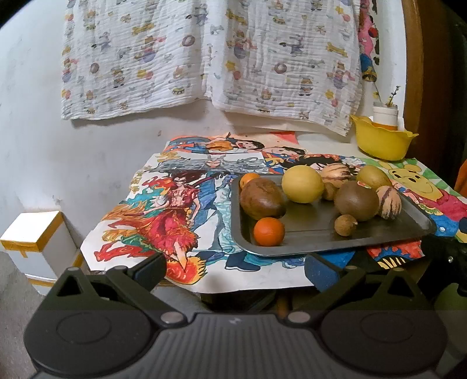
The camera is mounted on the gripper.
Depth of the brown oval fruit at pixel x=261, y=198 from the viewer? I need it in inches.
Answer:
9.6
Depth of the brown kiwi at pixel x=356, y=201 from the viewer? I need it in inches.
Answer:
9.7
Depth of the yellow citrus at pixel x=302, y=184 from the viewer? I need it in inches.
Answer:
11.5
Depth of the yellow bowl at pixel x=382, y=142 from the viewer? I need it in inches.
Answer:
18.7
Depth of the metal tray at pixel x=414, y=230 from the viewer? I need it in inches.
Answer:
8.8
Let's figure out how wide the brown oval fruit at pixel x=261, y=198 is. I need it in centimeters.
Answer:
5.1
